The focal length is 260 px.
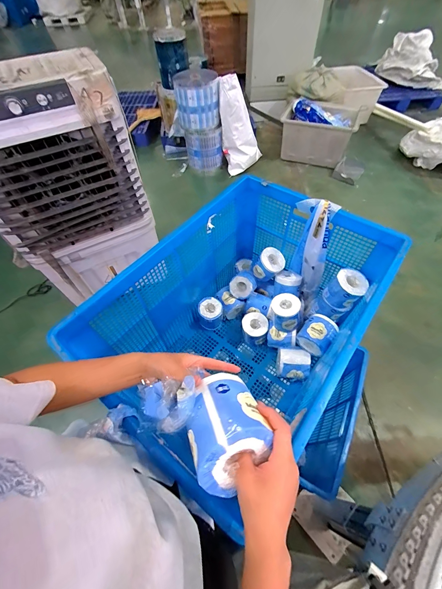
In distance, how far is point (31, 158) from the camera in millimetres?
995

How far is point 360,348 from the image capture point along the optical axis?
105.7cm

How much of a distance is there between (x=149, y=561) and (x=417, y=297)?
2241 millimetres

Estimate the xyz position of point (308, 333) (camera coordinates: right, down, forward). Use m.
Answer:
(0.298, 0.134, 0.873)

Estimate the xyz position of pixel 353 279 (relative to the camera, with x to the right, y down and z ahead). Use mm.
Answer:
(438, -49, 850)

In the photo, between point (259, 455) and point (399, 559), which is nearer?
point (259, 455)

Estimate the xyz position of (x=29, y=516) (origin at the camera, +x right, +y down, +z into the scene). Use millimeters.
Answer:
(-148, 172, 198)

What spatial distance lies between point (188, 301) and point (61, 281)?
90.6cm

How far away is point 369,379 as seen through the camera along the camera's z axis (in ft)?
5.291

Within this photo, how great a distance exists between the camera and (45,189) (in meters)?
1.097

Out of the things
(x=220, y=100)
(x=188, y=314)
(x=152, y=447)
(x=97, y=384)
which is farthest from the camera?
(x=220, y=100)

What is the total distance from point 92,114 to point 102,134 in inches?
2.86

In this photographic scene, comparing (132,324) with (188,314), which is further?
(188,314)

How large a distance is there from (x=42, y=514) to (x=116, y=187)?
1288 millimetres

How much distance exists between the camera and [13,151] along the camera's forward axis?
959mm

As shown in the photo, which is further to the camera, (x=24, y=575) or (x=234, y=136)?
(x=234, y=136)

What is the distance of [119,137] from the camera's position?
109.8 centimetres

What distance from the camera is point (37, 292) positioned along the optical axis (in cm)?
186.6

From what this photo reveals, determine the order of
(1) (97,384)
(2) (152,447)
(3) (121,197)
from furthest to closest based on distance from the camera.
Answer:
(3) (121,197) > (2) (152,447) > (1) (97,384)

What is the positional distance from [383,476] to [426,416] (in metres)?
0.436

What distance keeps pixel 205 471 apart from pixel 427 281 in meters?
2.274

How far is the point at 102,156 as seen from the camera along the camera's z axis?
1115 millimetres

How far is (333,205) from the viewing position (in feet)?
2.571
